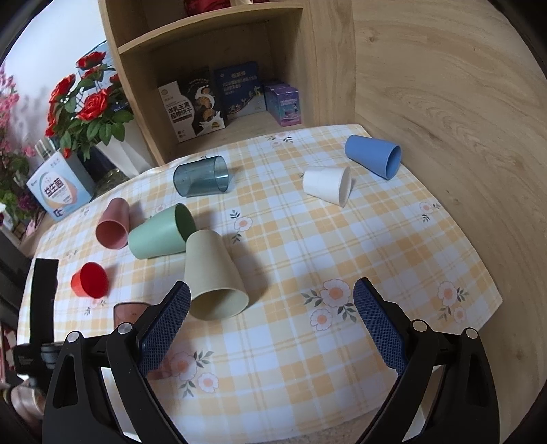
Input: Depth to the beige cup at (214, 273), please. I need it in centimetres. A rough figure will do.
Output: Around 21 cm.
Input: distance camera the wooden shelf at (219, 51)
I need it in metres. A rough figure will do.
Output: Around 0.55 m.
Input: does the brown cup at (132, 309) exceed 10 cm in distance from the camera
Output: Yes.
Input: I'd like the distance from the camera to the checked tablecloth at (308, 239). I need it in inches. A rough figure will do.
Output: Around 12 in.
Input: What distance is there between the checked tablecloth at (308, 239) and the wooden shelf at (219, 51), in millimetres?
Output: Around 735 mm.
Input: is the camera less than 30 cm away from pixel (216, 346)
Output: Yes.
